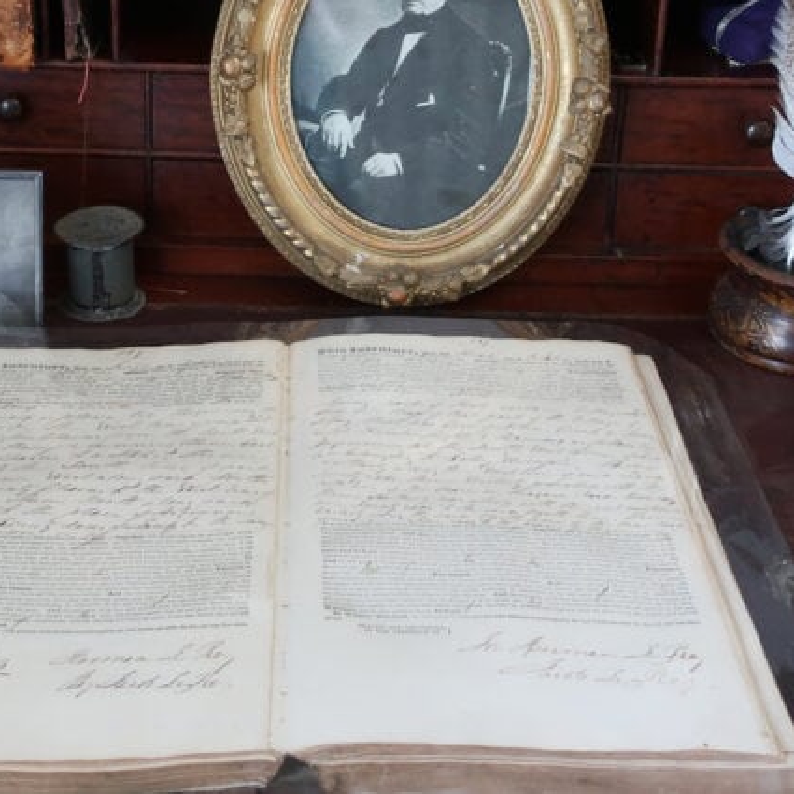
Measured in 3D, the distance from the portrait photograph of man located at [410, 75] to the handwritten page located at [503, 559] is 0.4 m.
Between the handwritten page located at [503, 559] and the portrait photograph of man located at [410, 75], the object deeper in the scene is the portrait photograph of man.
